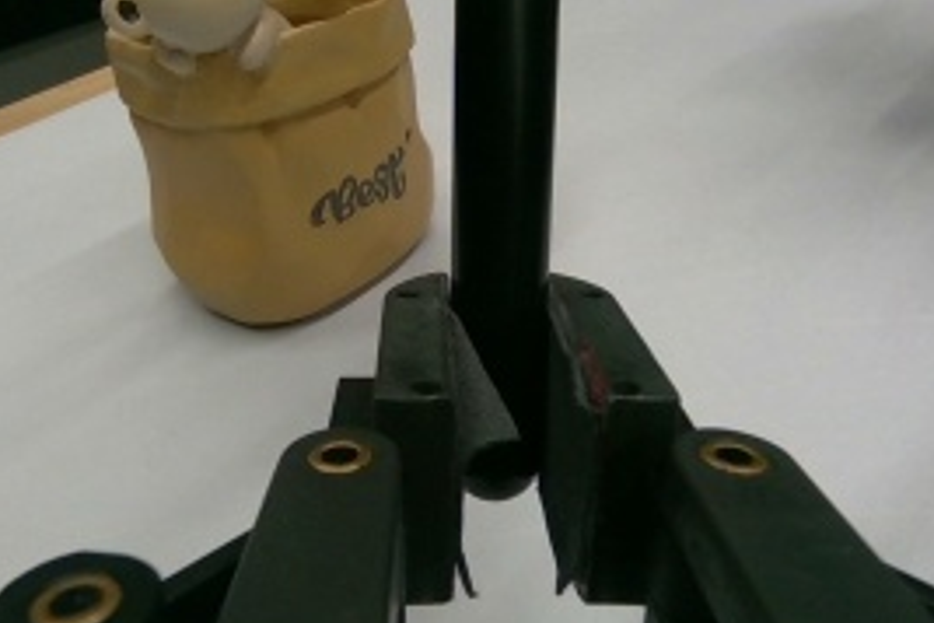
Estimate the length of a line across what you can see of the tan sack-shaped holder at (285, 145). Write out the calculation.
Actual span ≈ 7.2 cm
Opposite edges: (150, 174), (414, 107)
Span in the image = √((414 − 150)² + (174 − 107)²) = 272 px
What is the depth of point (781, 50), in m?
0.322
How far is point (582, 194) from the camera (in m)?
0.250
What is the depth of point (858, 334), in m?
0.185
